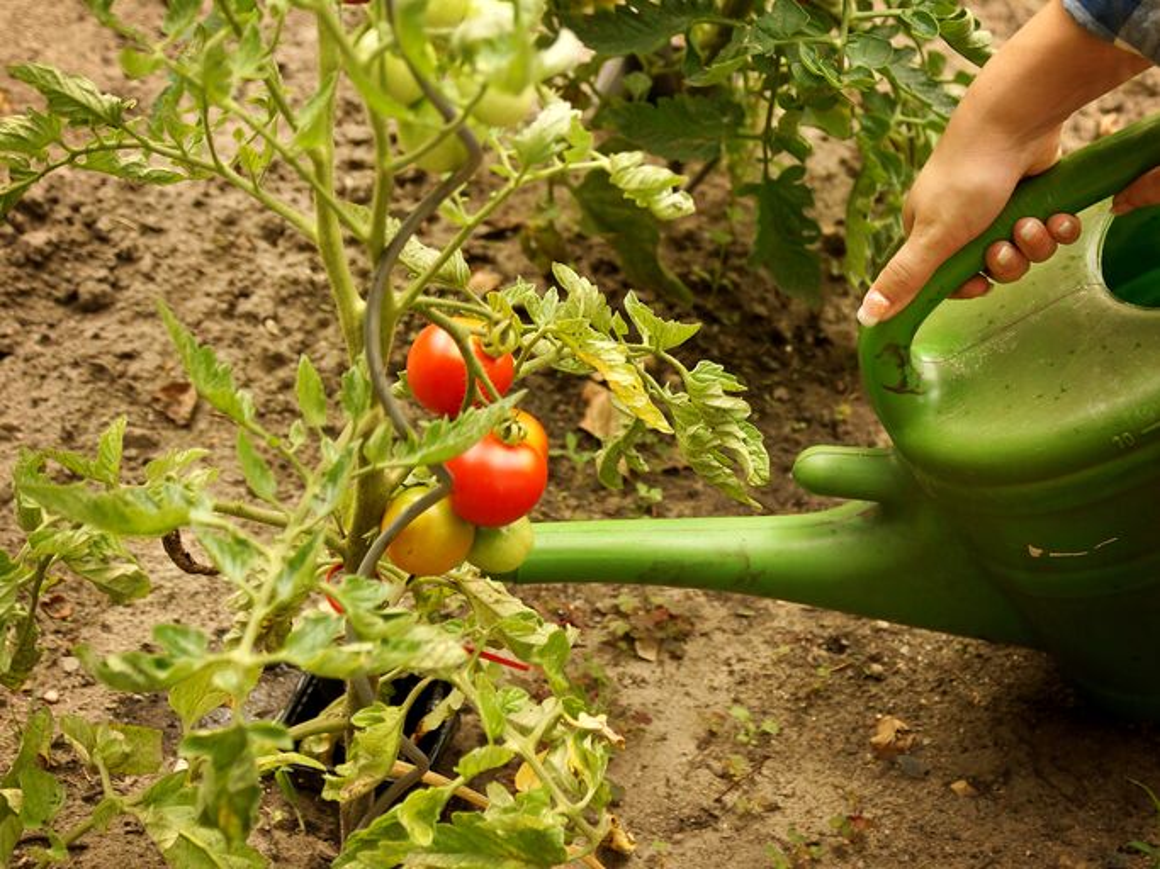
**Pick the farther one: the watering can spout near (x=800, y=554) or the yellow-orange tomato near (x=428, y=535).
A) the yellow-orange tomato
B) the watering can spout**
B)

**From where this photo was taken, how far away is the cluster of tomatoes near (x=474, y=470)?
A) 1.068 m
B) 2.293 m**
A)

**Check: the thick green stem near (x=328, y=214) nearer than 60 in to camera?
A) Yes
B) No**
A)

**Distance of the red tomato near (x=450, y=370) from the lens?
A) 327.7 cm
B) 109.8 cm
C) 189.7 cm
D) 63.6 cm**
B)

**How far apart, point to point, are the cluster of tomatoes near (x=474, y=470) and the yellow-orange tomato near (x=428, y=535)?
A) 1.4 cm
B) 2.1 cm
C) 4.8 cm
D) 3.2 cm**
C)

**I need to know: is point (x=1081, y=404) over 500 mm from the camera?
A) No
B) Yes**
B)

